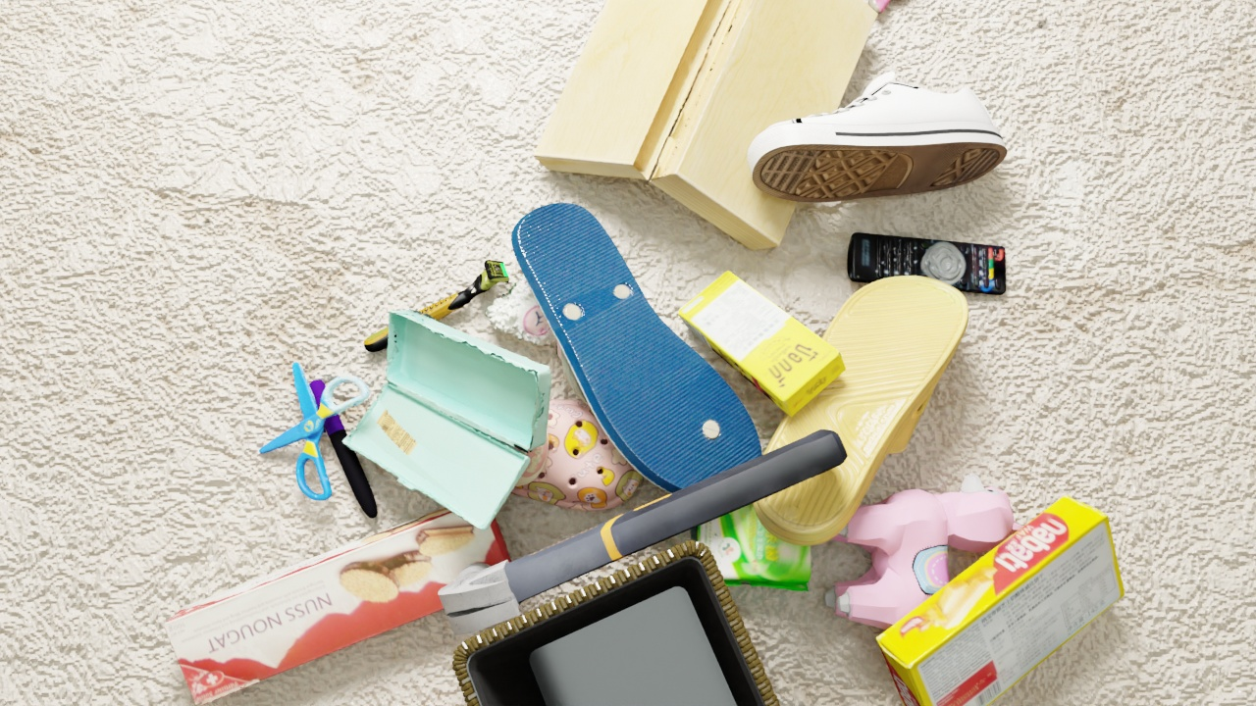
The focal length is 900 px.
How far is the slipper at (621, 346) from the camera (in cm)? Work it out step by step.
Opposite edges: (519, 220), (718, 472)
Actual span across the line of sight: about 27.0 cm
Span in the image = sqrt((718 - 519)^2 + (472 - 220)^2) = 321 px
Distance from the camera = focal length * actual span / span in the image = 900 * 27.0 / 321 = 75.7 cm
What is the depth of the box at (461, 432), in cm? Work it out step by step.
Opposite edges: (385, 376), (545, 440)
Actual span across the line of sight: about 14.0 cm
Span in the image = sqrt((545 - 385)^2 + (440 - 376)^2) = 172 px
Distance from the camera = focal length * actual span / span in the image = 900 * 14.0 / 172 = 73.3 cm
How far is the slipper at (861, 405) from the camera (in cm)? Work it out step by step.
Opposite edges: (923, 277), (788, 541)
Actual span across the line of sight: about 24.6 cm
Span in the image = sqrt((923 - 788)^2 + (541 - 277)^2) = 297 px
Distance from the camera = focal length * actual span / span in the image = 900 * 24.6 / 297 = 74.5 cm
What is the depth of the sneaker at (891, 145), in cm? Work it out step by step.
Opposite edges: (746, 156), (991, 120)
Actual span across the line of sight: about 21.3 cm
Span in the image = sqrt((991 - 746)^2 + (156 - 120)^2) = 248 px
Distance from the camera = focal length * actual span / span in the image = 900 * 21.3 / 248 = 77.3 cm
